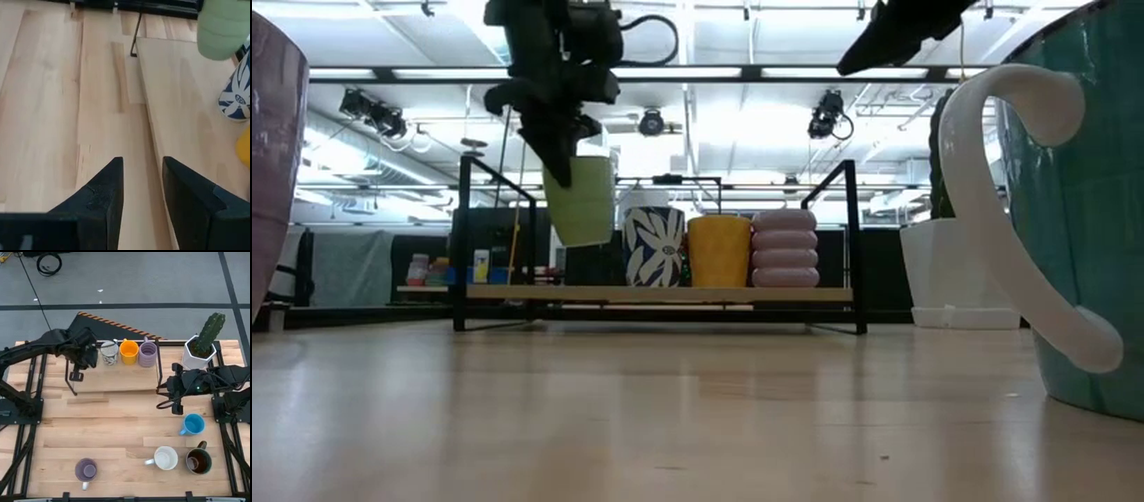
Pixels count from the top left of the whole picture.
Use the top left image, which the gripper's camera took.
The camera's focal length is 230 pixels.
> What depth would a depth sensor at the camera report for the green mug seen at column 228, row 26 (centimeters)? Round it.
Around 31 centimetres.
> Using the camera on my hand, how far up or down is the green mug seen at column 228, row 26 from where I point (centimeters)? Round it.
The green mug seen at column 228, row 26 is 8 centimetres up.
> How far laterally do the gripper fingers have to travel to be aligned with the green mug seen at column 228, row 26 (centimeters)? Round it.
It's 13 centimetres right.
